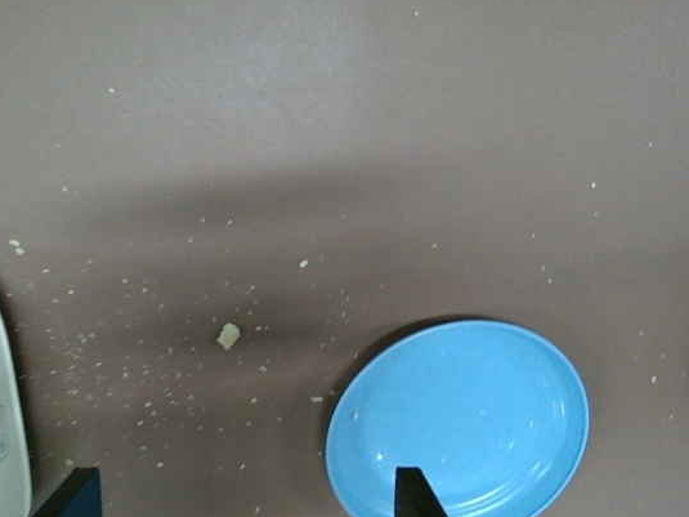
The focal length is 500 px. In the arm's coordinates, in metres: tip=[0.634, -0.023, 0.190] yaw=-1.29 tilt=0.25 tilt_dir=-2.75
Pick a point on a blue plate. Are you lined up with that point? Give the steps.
Blue plate: pixel (475, 402)
Where the gripper would land: (257, 284)
Gap right in the image ≈ 0.165 m
Gap up in the image ≈ -0.099 m
Image right, in the arm's axes = (cos(yaw), sin(yaw)) = (cos(-1.29), sin(-1.29)) = (0.277, -0.961)
Image up, in the arm's axes = (-sin(yaw), cos(yaw)) = (0.961, 0.277)
Move = gap right × image right + gap up × image up = 0.165 × (0.277, -0.961) + (-0.099) × (0.961, 0.277) = (-0.049, -0.186) m
Target = tip + move = (0.634, -0.023) + (-0.049, -0.186) = (0.585, -0.209) m
Distance to move = √((-0.049)² + (-0.186)²) = 0.192 m
Lined up (within 0.02 m)? 0.192 ≥ 0.02, so no
